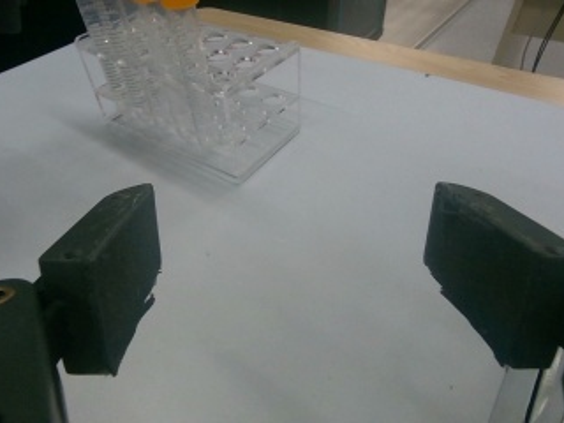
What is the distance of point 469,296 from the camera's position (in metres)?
0.088

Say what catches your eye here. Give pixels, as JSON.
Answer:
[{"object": "clear rack", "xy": [245, 115]}]

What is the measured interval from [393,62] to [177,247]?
343 mm

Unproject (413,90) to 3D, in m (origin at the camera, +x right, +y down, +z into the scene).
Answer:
(0.120, -0.111, 0.357)

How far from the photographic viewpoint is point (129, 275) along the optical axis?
8.1 centimetres

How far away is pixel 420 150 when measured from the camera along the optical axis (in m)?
0.294

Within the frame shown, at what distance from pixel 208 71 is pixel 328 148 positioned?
0.356 ft

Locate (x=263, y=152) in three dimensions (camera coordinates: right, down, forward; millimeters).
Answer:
(-14, -44, 288)

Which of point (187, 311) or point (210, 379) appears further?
point (187, 311)

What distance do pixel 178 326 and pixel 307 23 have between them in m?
1.459

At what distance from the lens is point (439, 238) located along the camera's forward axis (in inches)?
3.84

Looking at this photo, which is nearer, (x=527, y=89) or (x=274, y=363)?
(x=274, y=363)

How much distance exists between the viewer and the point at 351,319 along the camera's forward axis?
197mm

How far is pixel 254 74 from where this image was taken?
0.774 feet

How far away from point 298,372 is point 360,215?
0.357ft

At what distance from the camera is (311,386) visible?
0.173 m

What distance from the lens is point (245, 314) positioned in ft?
0.656

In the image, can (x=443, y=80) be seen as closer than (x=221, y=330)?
No
